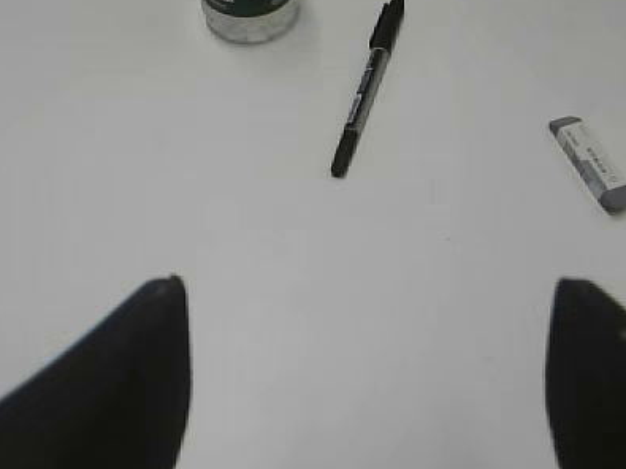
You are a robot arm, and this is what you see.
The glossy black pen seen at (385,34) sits 36.5 cm from the gripper's fingertips.
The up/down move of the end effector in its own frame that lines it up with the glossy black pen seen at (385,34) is 4.4 cm down.
